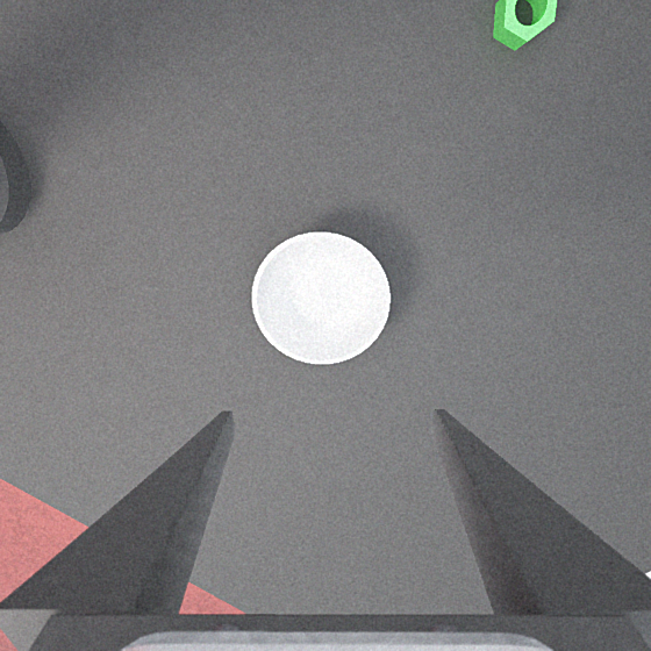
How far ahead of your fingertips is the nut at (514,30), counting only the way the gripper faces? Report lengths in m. 0.132
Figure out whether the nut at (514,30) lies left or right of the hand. right
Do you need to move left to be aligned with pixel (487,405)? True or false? False
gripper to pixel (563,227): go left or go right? right
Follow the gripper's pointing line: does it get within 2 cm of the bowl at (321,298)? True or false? True
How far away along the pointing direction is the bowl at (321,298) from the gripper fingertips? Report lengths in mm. 136
